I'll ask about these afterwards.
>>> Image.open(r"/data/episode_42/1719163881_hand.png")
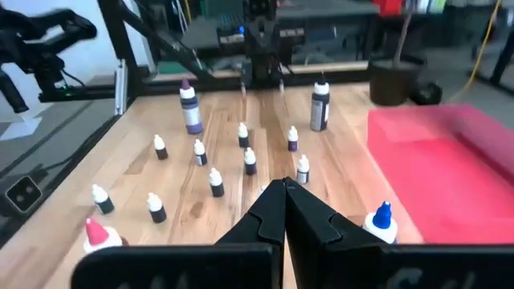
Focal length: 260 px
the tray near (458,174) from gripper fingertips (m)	0.425
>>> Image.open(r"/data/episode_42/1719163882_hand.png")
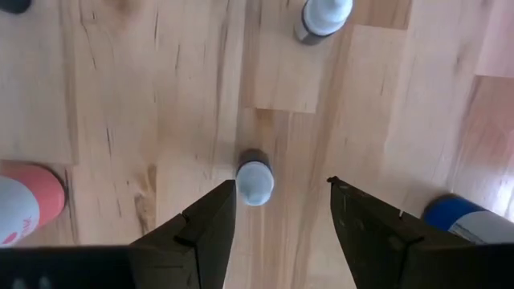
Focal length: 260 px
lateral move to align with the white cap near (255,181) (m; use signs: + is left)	0.013
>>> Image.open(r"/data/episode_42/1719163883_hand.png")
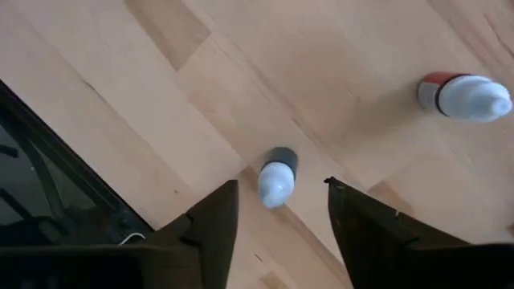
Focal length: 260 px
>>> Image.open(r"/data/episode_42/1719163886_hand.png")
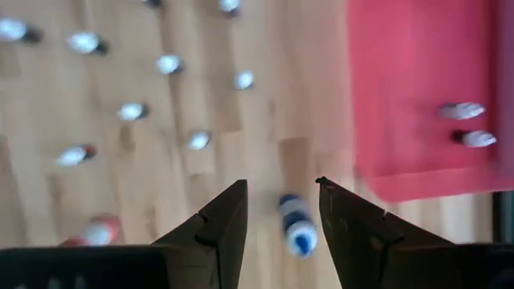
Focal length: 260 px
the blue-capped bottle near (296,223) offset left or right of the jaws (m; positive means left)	-0.025
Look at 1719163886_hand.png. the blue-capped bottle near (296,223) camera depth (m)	0.262
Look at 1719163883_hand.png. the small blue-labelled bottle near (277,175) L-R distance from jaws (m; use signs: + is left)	0.003
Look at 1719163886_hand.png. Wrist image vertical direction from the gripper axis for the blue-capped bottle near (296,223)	down
